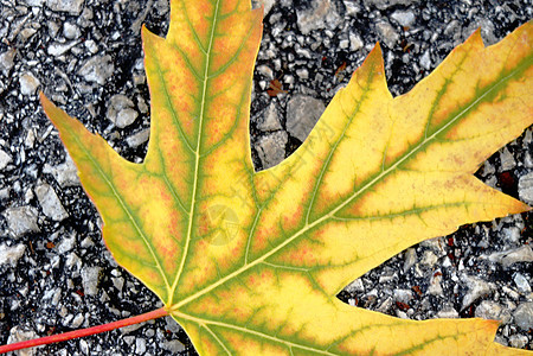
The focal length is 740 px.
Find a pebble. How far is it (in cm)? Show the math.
Position in the image: (302, 115)
Opposite edges: (294, 135), (309, 96)
Size in the image = √((309 - 294)² + (135 - 96)²) = 42 px
Physical size ≈ 1.0 cm
Depth = focal length × physical size / size in the image = 740 × 1.0 / 42 = 17.6 cm
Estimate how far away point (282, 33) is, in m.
0.180
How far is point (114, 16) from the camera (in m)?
0.181
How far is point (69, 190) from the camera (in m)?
0.176
